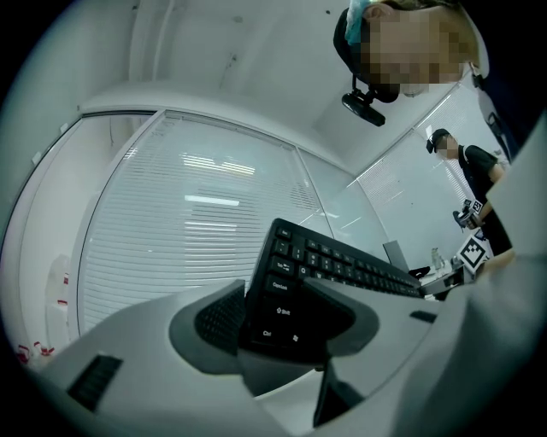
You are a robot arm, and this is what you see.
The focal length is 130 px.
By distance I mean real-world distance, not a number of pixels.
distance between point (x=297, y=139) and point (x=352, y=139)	1.094 m
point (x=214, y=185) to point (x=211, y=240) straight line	0.269 m
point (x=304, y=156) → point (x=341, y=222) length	0.734 m
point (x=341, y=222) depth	0.903 m
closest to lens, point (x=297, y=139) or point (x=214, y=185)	point (x=214, y=185)
